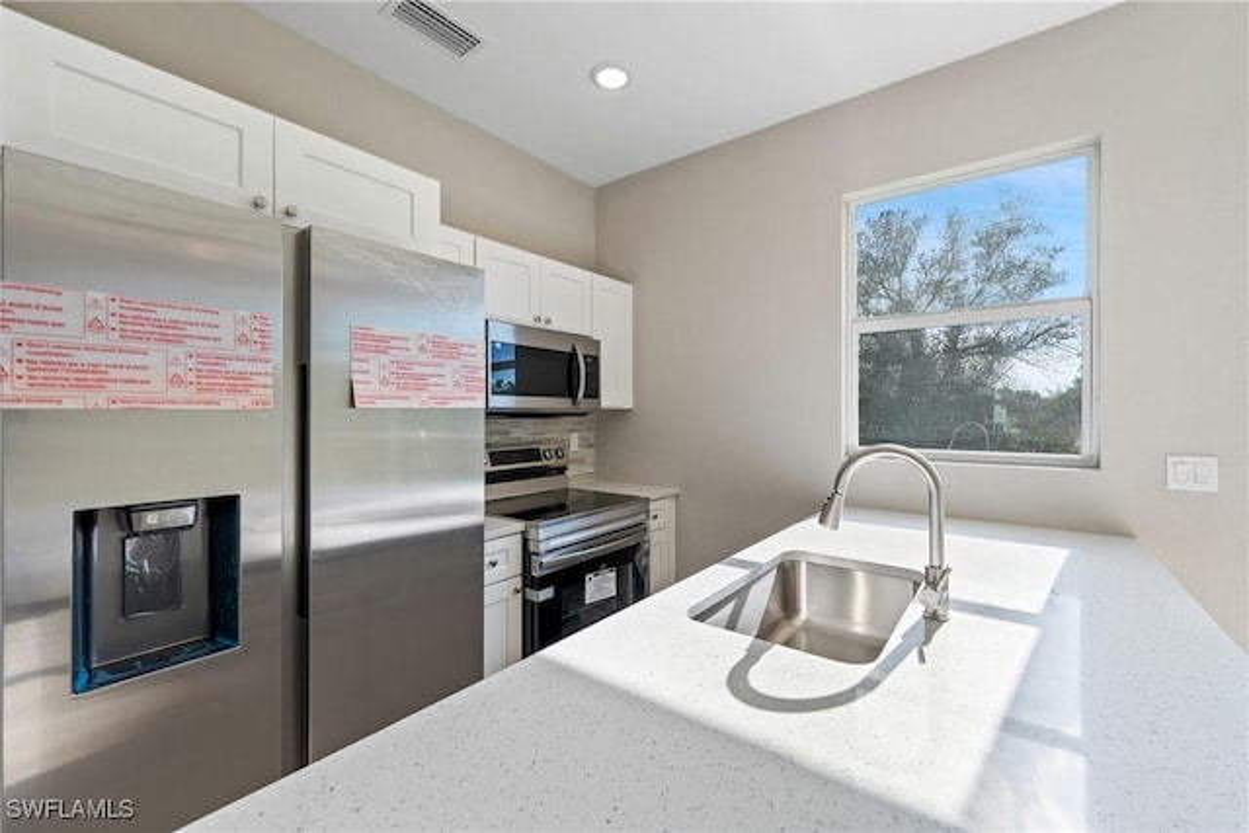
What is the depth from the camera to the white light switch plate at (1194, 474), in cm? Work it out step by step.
Opposite edges: (1165, 474), (1218, 474)
Actual size parallel to the image plane: about 16.5 cm
Apparent size = 1218 - 1165 = 53 px
Focal length: about 530 px
Depth = focal length * actual size / apparent size = 530 * 16.5 / 53 = 165.0 cm
